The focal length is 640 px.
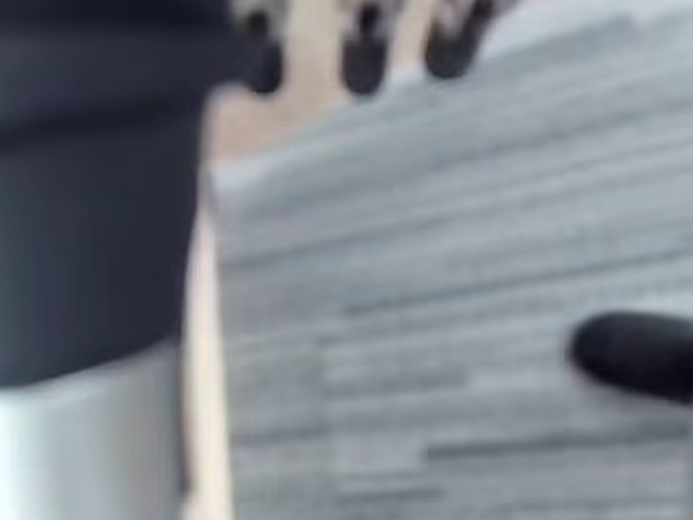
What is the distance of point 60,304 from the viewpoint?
0.049 metres

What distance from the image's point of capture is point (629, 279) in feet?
1.952

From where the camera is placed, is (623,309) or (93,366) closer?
(93,366)

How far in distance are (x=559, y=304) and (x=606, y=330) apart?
0.142 ft

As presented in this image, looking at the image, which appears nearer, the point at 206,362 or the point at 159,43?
the point at 159,43

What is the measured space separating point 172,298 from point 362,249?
0.616 metres

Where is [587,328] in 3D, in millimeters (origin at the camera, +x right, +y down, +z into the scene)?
(207, 58, 596)

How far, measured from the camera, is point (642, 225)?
0.599 meters

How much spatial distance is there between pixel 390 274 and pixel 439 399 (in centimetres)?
12.7

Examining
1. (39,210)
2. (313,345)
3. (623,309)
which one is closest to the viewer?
(39,210)

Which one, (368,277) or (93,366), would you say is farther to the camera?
(368,277)

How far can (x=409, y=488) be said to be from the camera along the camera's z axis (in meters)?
0.619

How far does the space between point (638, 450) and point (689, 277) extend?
0.151 metres

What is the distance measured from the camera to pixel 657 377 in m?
0.558

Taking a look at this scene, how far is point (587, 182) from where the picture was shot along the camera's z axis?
620 mm

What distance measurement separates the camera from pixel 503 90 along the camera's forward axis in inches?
25.91

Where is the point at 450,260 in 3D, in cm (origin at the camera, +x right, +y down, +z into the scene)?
(9.9, -0.1, 64.5)

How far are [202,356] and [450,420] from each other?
261 mm

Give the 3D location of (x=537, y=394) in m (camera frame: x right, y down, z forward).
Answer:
(0.166, 0.117, 0.601)

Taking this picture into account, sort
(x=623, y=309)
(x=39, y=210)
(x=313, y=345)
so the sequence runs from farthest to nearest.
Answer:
1. (x=313, y=345)
2. (x=623, y=309)
3. (x=39, y=210)

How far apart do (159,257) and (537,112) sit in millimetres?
639

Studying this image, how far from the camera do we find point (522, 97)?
2.139 ft

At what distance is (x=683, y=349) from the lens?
551mm
